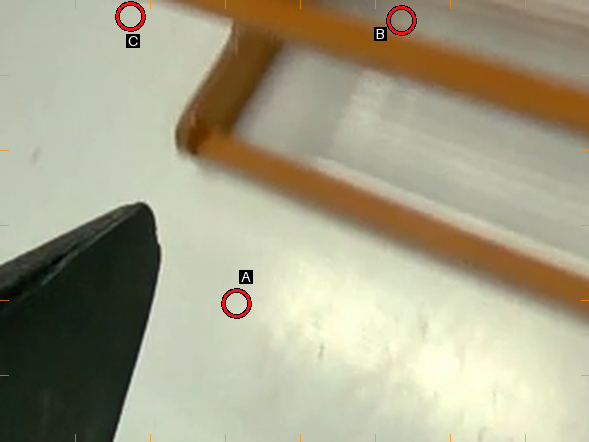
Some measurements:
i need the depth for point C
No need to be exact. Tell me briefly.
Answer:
70 centimeters from the camera.
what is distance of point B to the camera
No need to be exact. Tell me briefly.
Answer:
Depth: 60 centimeters.
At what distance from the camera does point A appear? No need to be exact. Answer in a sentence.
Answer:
The camera is 57 centimeters from point A.
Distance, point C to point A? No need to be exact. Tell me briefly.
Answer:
Straight line: 27 centimeters.
